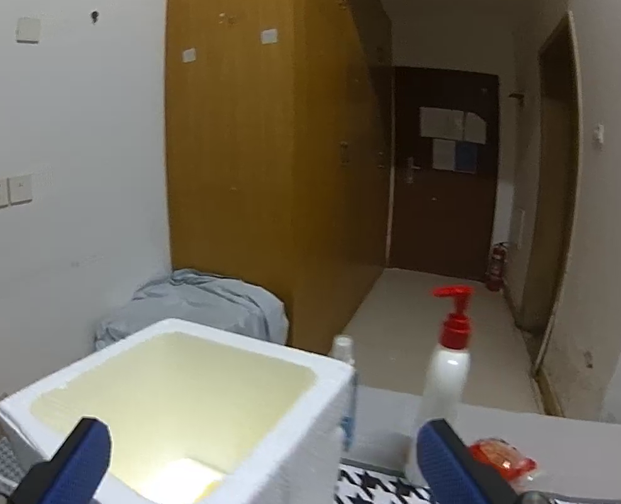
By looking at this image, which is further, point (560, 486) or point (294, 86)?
point (294, 86)

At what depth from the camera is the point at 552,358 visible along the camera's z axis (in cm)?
168.7

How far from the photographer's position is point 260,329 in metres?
1.346

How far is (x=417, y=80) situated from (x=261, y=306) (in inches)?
120.27

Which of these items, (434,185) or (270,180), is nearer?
(270,180)

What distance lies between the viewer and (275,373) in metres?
0.262

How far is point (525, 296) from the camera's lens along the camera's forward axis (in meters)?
2.499

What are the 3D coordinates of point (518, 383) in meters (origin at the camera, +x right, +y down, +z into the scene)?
(1.183, 0.672, 1.840)

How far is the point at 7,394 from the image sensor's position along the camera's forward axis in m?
0.862

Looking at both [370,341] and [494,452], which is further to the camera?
[370,341]

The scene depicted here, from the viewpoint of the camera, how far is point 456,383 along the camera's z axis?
299 mm

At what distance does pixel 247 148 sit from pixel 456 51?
294.9cm

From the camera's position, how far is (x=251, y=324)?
131.4 cm

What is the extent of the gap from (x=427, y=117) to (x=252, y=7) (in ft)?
8.555

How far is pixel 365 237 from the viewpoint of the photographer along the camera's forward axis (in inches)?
107.60

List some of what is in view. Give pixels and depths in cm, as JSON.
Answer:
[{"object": "red-pump bottle", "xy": [447, 362], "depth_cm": 30.5}, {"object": "foam box", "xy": [262, 488], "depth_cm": 14.2}, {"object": "red packet", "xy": [504, 457], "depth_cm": 32.7}]

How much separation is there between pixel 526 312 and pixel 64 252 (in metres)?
2.820

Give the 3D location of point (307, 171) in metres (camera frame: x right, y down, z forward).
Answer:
(-0.008, -0.321, 1.512)
